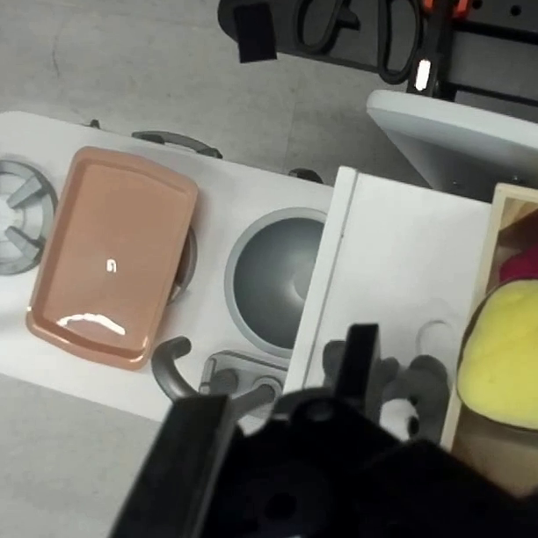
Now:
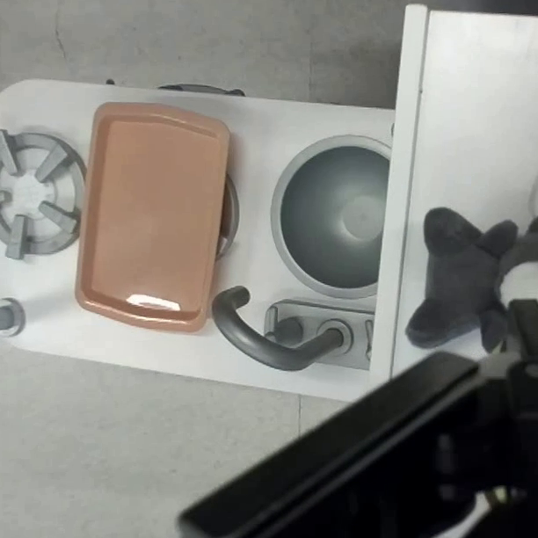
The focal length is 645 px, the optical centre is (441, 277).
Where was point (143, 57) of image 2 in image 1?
[134, 89]
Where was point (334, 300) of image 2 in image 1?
[272, 357]
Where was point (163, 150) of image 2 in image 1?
[133, 197]
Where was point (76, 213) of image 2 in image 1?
[40, 241]
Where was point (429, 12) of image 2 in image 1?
[357, 174]
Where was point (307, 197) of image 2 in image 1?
[262, 258]
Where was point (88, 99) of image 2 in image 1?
[71, 139]
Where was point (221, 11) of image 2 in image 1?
[215, 59]
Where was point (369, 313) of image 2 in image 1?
hidden
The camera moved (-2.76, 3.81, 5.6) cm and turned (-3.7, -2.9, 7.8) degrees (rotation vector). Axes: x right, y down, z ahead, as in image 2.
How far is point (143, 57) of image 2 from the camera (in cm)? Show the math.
Same point in image 1: (134, 89)
Lens distortion: small
Corrected for the turn = (134, 89) rotated by (3.7, 2.9, -7.8) degrees = (143, 89)
Parallax in y = 89 - 57 = 32 px
Pixels from centre = 89 - 277 = -188 px
Depth = (focal length · move down - pixels from centre · move ahead) / parallax = (645 · 3.81 - (-188) · 5.6) / 32 = (2457.45 - (-1052.8)) / 32 = 3510.25 / 32 = 109.7 cm
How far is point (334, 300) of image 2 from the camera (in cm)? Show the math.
Same point in image 1: (272, 357)
Lens distortion: small
Corrected for the turn = (272, 357) rotated by (3.7, 2.9, -7.8) degrees = (317, 334)
Parallax in y = 334 - 300 = 34 px
Pixels from centre = 334 - 277 = 57 px
Depth = (focal length · move down - pixels from centre · move ahead) / parallax = (645 · 3.81 - 57 · 5.6) / 34 = (2457.45 - 319.2) / 34 = 2138.25 / 34 = 62.9 cm
